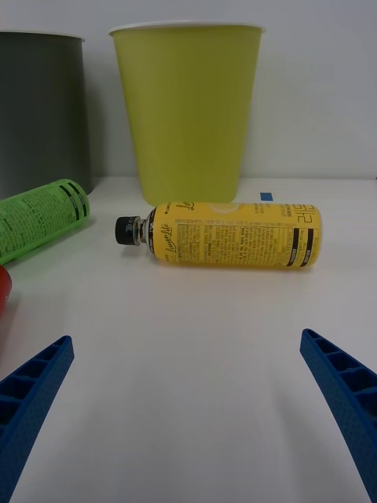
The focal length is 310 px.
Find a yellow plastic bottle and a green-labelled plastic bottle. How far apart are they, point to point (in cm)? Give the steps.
Yellow plastic bottle: pixel (262, 234), depth ≈ 29.2 cm
Green-labelled plastic bottle: pixel (23, 222), depth ≈ 33.3 cm
Offset in the image plane ≈ 24.9 cm
Depth offset = 33.3 − 29.2 = 4.1 cm
Distance = √(offset in the image plane² + depth offset²) = √(24.9² + 4.1²) = 25.2 cm
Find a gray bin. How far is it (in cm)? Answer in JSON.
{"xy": [43, 124], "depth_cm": 43.1}
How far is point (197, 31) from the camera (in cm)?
33.0
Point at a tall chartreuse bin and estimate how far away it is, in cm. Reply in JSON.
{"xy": [188, 104], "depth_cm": 37.9}
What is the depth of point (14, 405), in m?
0.102
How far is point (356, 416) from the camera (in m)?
0.091
